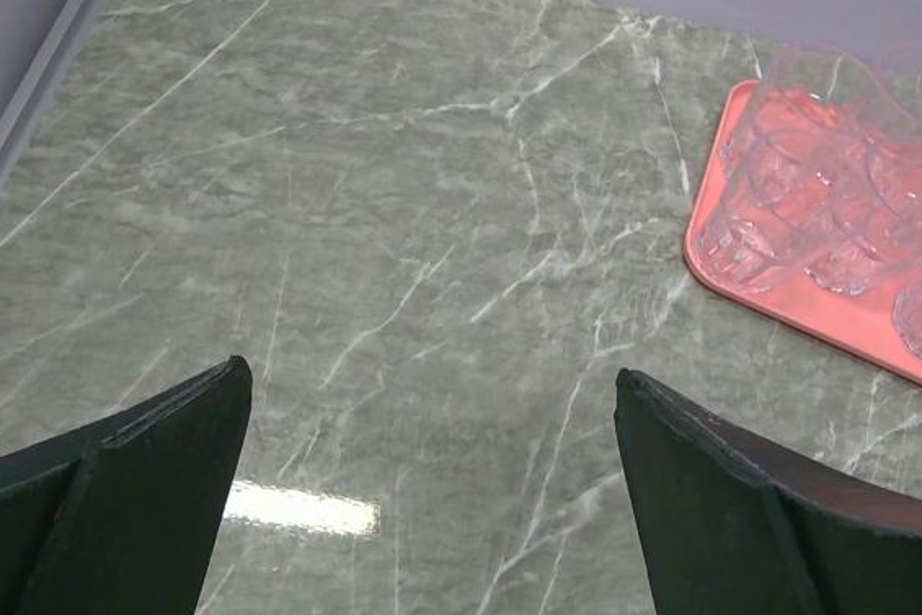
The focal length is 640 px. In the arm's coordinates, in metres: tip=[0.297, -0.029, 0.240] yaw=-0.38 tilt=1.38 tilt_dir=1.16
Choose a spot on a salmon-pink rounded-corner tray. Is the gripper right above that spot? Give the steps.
Salmon-pink rounded-corner tray: pixel (855, 325)
Spot straight below the gripper: (374, 532)
Offset right in the image ≈ 0.333 m
Offset up in the image ≈ 0.151 m
Image right, in the arm's axes = (cos(yaw), sin(yaw)) = (cos(-0.38), sin(-0.38)) = (0.929, -0.371)
Image up, in the arm's axes = (-sin(yaw), cos(yaw)) = (0.371, 0.929)
Move = offset right × image right + offset up × image up = 0.333 × (0.929, -0.371) + 0.151 × (0.371, 0.929) = (0.365, 0.017) m
Target = tip + move = (0.297, -0.029) + (0.365, 0.017) = (0.662, -0.012) m
Distance to move = √(0.365² + 0.017²) = 0.365 m
Lined up (within 0.02 m)? 0.365 ≥ 0.02, so no
